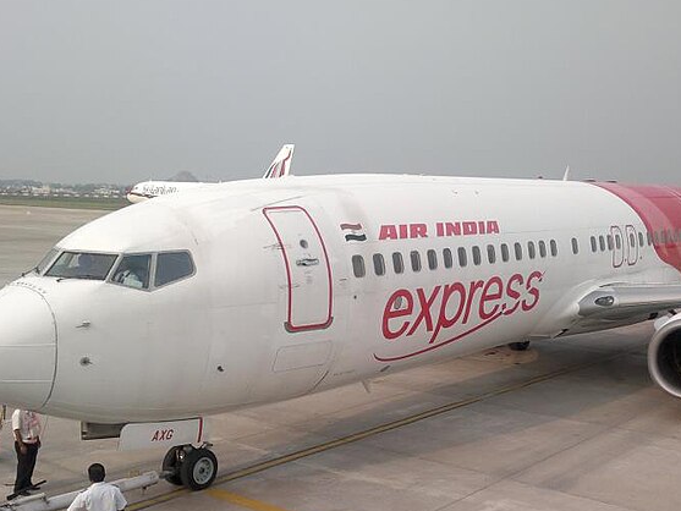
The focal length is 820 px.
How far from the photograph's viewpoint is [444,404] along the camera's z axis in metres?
14.7

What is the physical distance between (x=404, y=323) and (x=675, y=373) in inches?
213

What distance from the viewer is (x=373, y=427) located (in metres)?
13.3

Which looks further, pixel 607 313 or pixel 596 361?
pixel 596 361

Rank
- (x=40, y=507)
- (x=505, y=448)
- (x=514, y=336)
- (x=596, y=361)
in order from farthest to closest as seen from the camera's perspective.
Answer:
(x=596, y=361) > (x=514, y=336) > (x=505, y=448) > (x=40, y=507)

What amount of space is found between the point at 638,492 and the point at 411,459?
3132mm

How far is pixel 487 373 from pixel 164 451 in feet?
25.2

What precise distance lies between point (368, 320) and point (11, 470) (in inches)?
209

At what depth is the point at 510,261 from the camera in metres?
13.9

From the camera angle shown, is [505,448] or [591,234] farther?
[591,234]

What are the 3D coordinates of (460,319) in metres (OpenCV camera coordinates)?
(1.90, 1.02, 12.90)

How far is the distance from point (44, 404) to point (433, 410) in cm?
743

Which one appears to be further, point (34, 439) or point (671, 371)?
point (671, 371)

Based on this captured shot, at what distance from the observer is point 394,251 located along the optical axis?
11764 millimetres

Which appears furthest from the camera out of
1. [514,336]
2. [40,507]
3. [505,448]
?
[514,336]

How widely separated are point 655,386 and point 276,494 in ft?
30.4

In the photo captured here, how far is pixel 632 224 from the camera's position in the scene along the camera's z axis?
707 inches

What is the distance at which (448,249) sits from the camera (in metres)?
12.7

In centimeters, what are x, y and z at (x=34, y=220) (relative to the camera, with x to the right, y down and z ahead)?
(-2756, -311, 7607)

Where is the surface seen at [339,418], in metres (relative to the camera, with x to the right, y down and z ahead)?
(-0.02, 2.75, 13.78)

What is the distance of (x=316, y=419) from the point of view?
1372 cm

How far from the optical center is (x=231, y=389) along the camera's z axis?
9.84m

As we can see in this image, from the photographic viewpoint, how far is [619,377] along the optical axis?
667 inches
